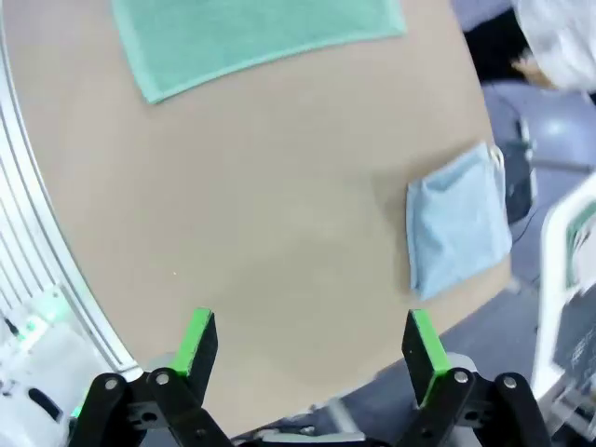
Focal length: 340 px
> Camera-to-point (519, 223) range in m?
1.71
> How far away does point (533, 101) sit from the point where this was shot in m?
1.58
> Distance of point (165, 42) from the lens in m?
0.31
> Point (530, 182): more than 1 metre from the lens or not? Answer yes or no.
Yes.
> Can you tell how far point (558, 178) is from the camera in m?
1.74
